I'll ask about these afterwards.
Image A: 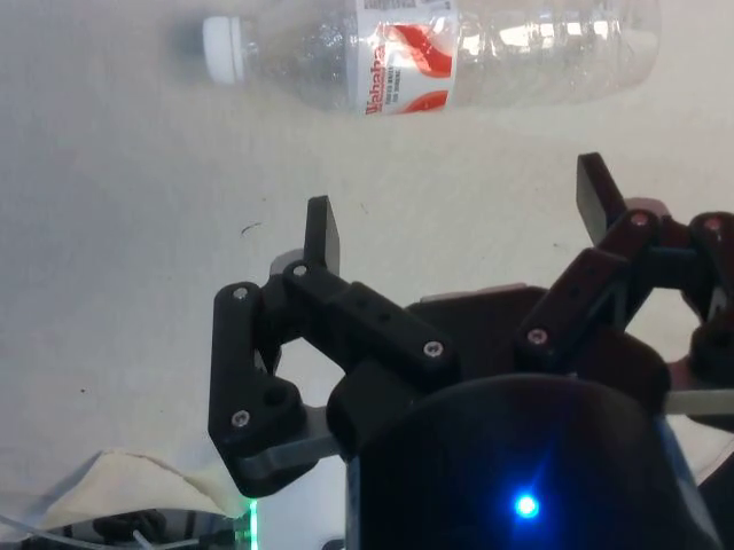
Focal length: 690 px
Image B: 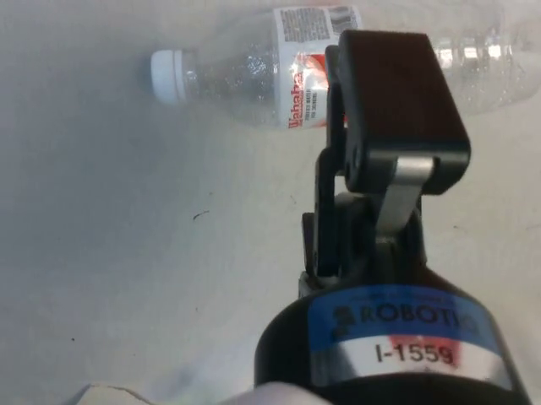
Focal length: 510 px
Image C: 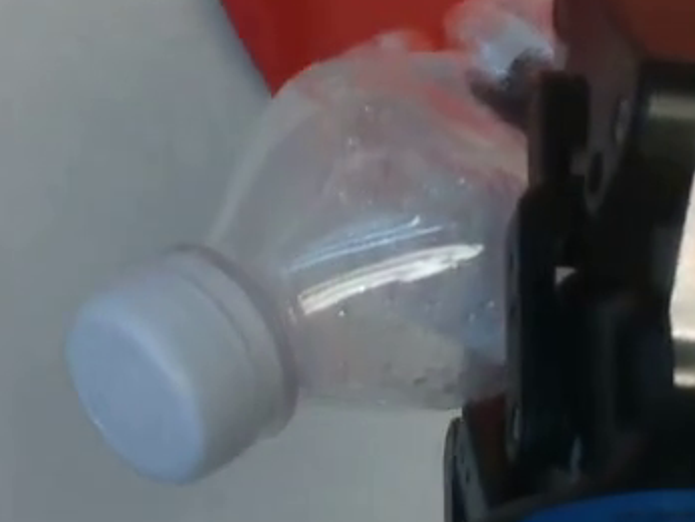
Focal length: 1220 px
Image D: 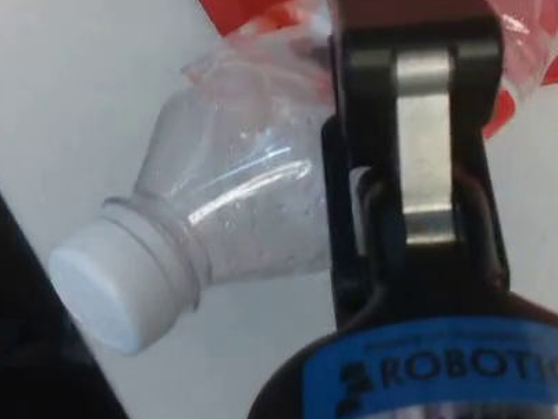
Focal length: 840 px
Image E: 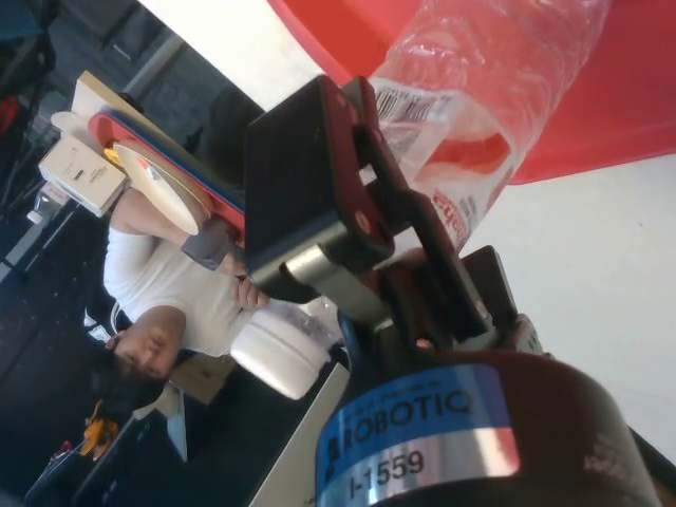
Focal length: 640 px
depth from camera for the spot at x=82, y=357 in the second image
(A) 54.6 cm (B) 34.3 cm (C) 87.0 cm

A

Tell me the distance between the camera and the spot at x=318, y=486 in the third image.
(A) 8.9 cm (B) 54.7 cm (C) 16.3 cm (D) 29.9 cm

B

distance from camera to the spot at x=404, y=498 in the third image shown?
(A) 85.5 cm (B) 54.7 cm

B

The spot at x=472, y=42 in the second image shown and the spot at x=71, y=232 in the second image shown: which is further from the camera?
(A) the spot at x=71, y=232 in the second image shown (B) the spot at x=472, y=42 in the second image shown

A

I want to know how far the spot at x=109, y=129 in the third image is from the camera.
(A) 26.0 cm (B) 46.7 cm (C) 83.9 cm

B

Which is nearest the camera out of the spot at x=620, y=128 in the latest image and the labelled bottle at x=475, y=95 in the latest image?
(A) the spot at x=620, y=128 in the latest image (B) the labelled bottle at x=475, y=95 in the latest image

B

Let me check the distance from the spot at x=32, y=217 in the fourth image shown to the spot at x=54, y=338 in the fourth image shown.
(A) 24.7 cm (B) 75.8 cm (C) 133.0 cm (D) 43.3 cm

C

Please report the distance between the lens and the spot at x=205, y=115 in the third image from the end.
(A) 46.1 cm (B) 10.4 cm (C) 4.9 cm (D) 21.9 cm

A

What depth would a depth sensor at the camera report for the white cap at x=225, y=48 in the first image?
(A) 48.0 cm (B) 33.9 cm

B

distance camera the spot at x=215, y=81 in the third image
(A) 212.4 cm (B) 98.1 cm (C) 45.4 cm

C

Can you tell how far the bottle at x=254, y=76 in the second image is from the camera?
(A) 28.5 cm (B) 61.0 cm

A

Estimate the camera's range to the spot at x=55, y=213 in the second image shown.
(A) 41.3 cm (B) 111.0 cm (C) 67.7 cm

A

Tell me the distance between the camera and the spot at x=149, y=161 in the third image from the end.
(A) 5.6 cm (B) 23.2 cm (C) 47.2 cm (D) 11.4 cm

C

